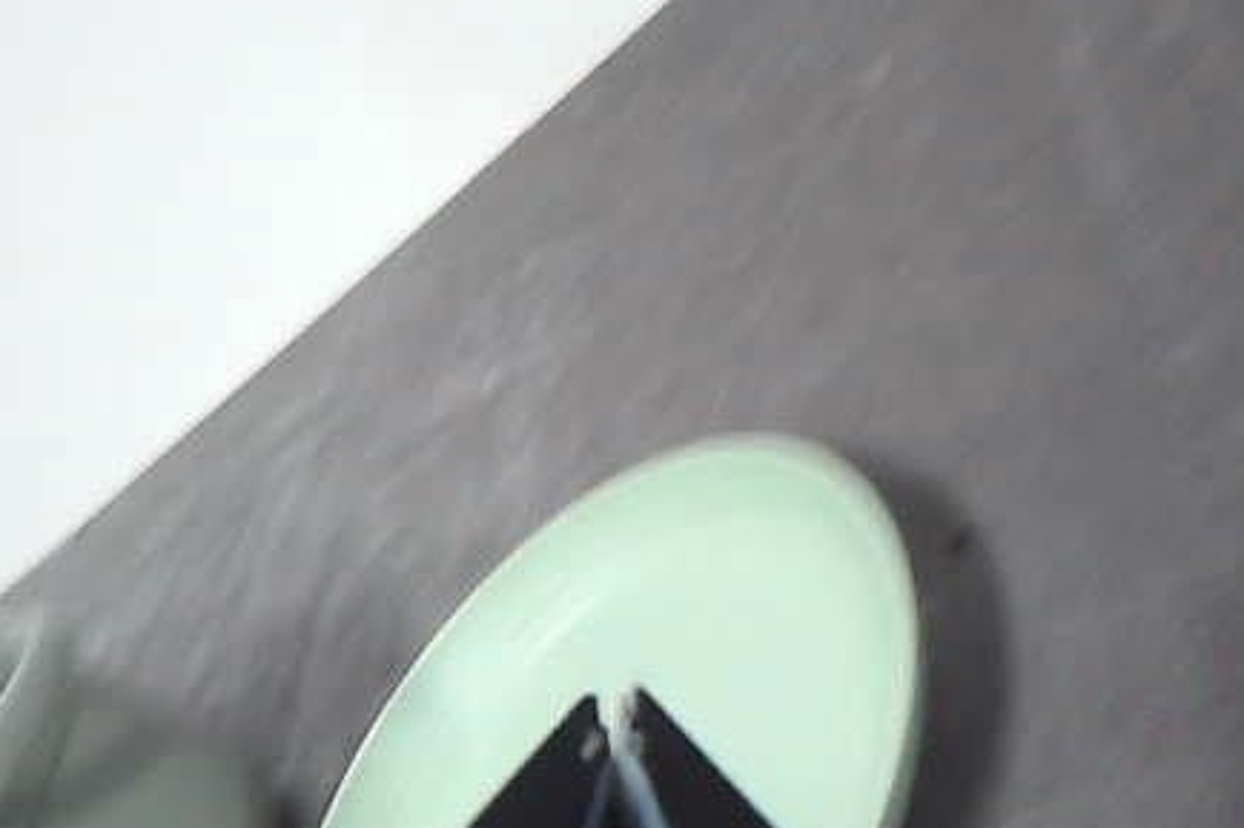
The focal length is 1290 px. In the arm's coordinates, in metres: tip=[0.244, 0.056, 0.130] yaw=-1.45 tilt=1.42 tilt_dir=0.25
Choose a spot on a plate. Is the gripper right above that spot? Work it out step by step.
Plate: pixel (749, 626)
Going straight down, the gripper lands: below the picture
Error right in the picture ≈ -0.048 m
Error up in the picture ≈ 0.156 m
Picture right, in the arm's axes = (cos(yaw), sin(yaw)) = (cos(-1.45), sin(-1.45)) = (0.121, -0.993)
Picture up, in the arm's axes = (-sin(yaw), cos(yaw)) = (0.993, 0.121)
Move = error right × picture right + error up × picture up = -0.048 × (0.121, -0.993) + 0.156 × (0.993, 0.121) = (0.149, 0.067) m
Target = tip + move = (0.244, 0.056) + (0.149, 0.067) = (0.393, 0.123) m
Distance to move = √(0.149² + 0.067²) = 0.163 m
Lined up (within 0.02 m)? 0.163 ≥ 0.02, so no
